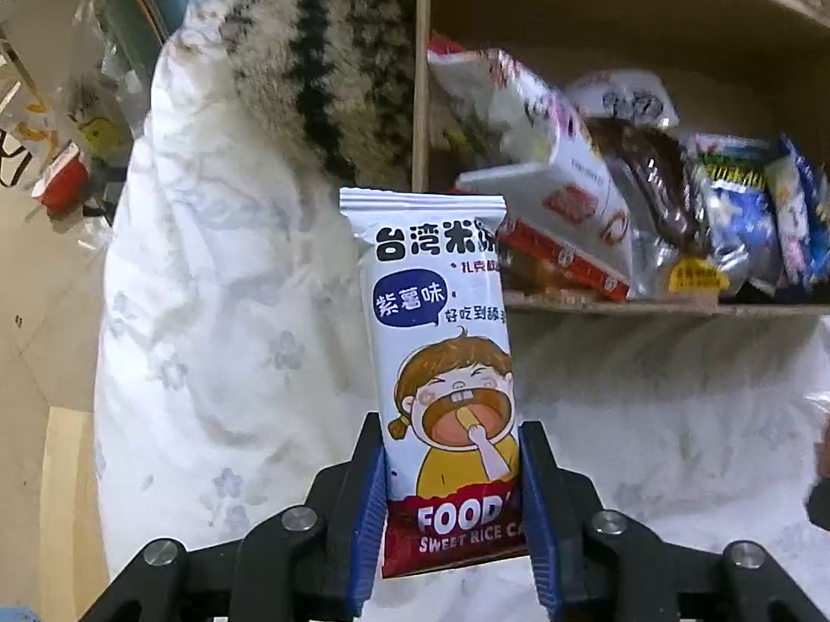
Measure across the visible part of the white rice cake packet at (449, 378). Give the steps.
Actual size ≈ 3.1 cm
Opposite edges: (376, 387), (512, 372)
Apparent size = √((512 - 376)² + (387 - 372)²) = 137 px
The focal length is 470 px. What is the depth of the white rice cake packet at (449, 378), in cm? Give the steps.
Distance from the camera = focal length · actual size / apparent size = 470 · 3.1 / 137 = 10.6 cm
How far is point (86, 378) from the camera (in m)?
0.692
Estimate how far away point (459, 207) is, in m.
0.114
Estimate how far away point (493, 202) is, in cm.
11.8
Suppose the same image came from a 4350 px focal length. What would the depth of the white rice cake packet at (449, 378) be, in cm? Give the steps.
Distance from the camera = focal length · actual size / apparent size = 4350 · 3.1 / 137 = 98.4 cm
